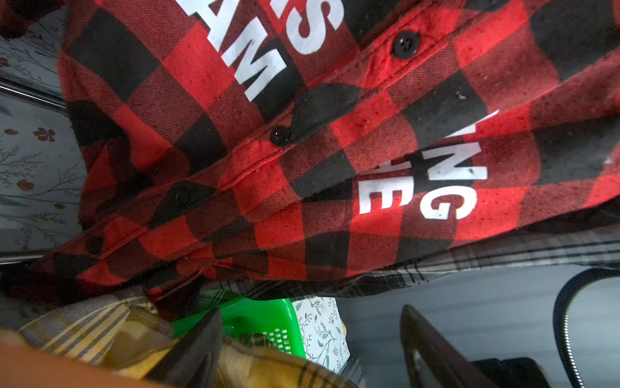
left/right + up/down from the gripper's centerline to the red shirt located at (242, 109) -> Left: 4.9 centimeters; up: 6.8 centimeters
Tell me how much farther the gripper must advance to line up with the red shirt located at (242, 109). -> Approx. 10.5 centimeters
